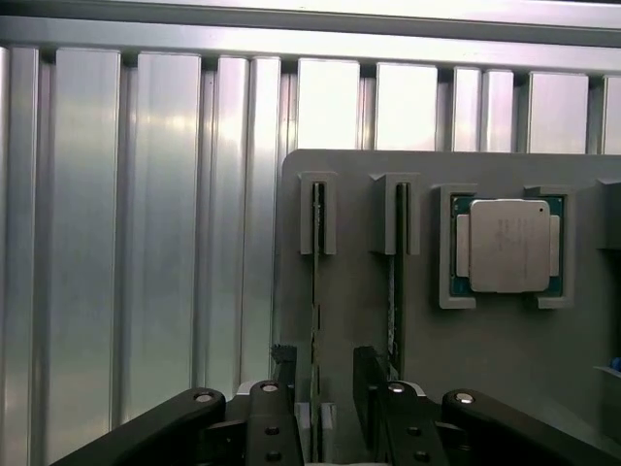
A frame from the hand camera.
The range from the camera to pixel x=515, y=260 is 17 cm.
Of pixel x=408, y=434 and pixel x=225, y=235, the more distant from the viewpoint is pixel x=225, y=235.
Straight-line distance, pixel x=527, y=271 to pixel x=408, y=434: 12 cm.
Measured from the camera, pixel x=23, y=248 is 19 cm away.
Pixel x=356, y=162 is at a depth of 19 cm.
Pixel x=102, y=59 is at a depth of 19 cm.
